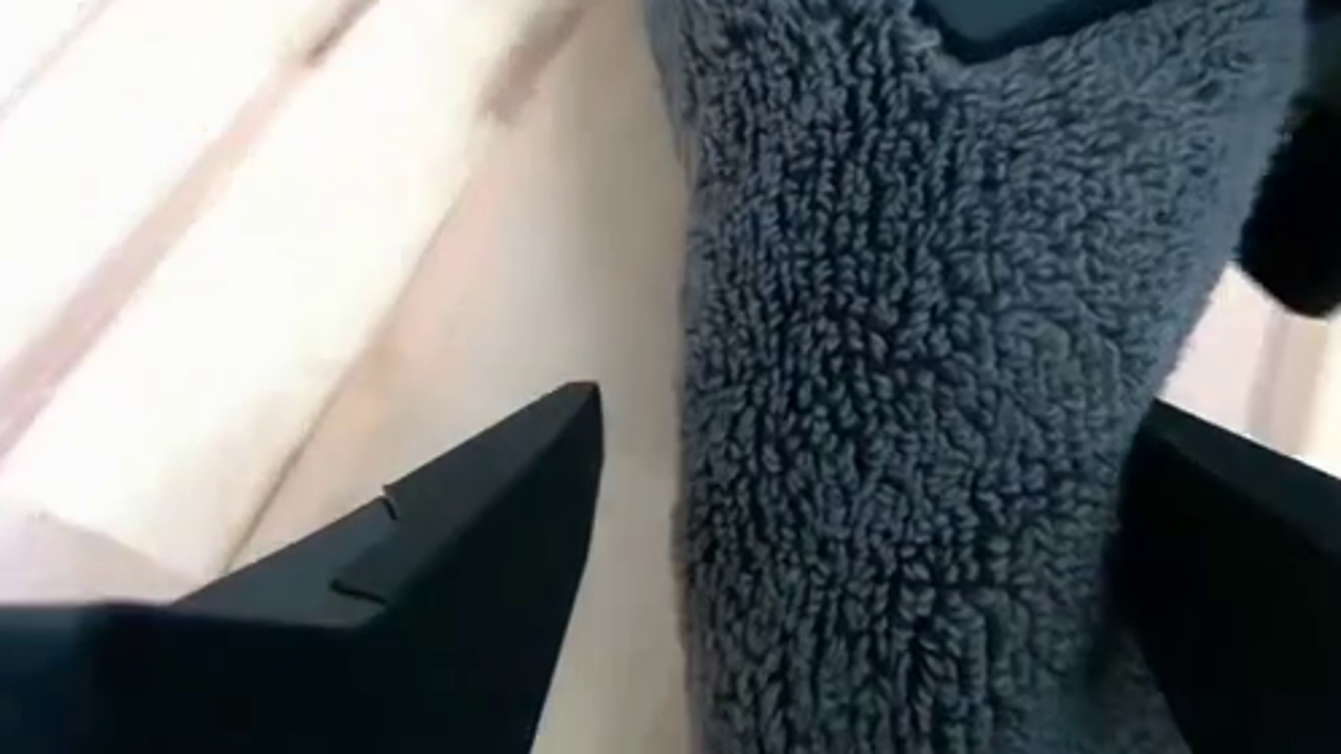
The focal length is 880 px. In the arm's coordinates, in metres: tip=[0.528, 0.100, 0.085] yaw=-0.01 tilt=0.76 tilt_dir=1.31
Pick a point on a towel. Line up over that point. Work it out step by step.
Towel: at (957, 329)
Where the gripper would land: (852, 424)
Offset right in the image ≈ -0.001 m
Offset up in the image ≈ 0.001 m
Image right, in the arm's axes = (cos(yaw), sin(yaw)) = (cos(-0.01), sin(-0.01)) = (1.000, -0.010)
Image up, in the arm's axes = (-sin(yaw), cos(yaw)) = (0.010, 1.000)
Move = offset right × image right + offset up × image up = -0.001 × (1.000, -0.010) + 0.001 × (0.010, 1.000) = (-0.001, 0.001) m
Goal = tip + move = (0.528, 0.100) + (-0.001, 0.001) = (0.527, 0.101) m
Length of the move = √((-0.001)² + 0.001²) = 0.001 m
Lined up before moving (within 0.02 m)? 0.001 < 0.02, so yes
